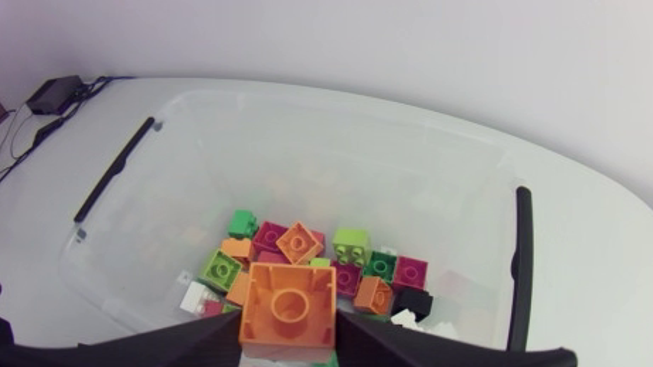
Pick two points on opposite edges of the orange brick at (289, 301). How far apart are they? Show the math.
Physical span: about 4.1 cm
Endpoints: (286, 358), (291, 265)
Apparent span = sqrt((291 - 286)^2 + (358 - 265)^2) = 93 px
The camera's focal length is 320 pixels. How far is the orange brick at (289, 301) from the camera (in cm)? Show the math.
Distance = focal length * physical span / apparent span = 320 * 4.1 / 93 = 14.1 cm
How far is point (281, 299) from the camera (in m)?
0.13
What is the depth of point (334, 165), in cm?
25.1
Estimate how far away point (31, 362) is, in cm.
4.7
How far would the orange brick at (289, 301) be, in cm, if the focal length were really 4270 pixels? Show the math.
Distance = focal length * physical span / apparent span = 4270 * 4.1 / 93 = 188.2 cm
